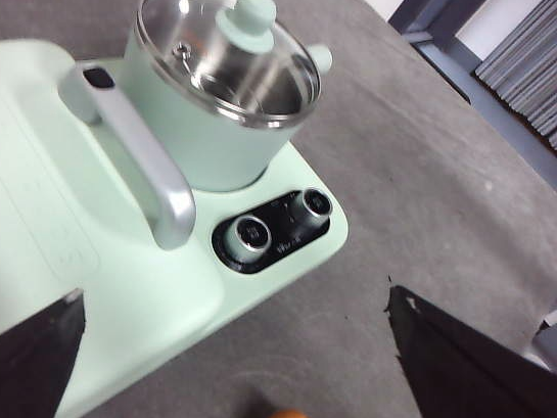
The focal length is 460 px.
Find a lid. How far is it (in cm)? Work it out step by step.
Location: (217, 43)
Edges: (140, 4), (318, 92)
Size in pixels = √((318 - 140)² + (92 - 4)²) = 199 px
Physical size ≈ 15.4 cm
Distance from the camera = focal length · physical size / size in pixels = 460 · 15.4 / 199 = 35.6 cm
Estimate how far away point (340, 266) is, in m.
0.48
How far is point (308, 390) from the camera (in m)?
0.38
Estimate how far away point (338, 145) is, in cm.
61.3
